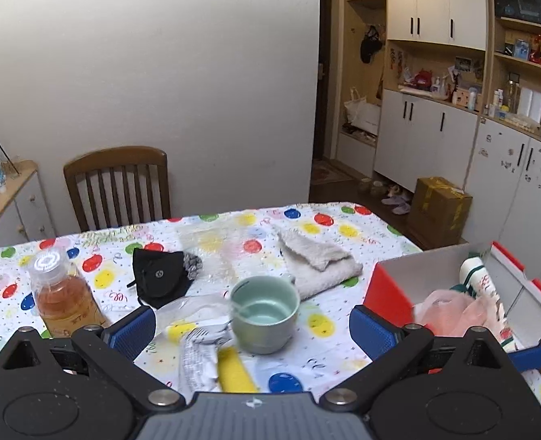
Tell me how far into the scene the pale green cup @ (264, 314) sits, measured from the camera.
41.0 cm.
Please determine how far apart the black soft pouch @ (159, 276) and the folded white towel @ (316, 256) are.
26.8 cm.
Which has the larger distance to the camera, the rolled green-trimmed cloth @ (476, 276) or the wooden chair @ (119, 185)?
The wooden chair.
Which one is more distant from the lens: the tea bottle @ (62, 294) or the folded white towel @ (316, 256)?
The folded white towel.
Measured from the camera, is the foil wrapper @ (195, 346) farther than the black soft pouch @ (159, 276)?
No.
